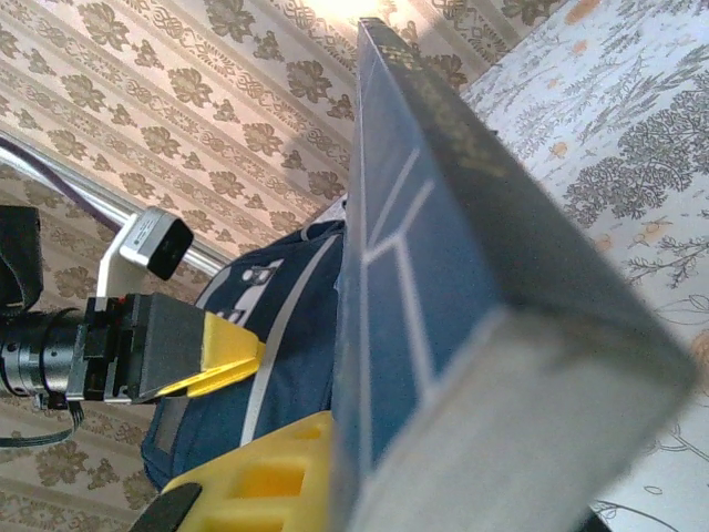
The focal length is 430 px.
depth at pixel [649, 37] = 34.3cm
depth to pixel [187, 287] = 94.3cm
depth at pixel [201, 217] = 90.9cm
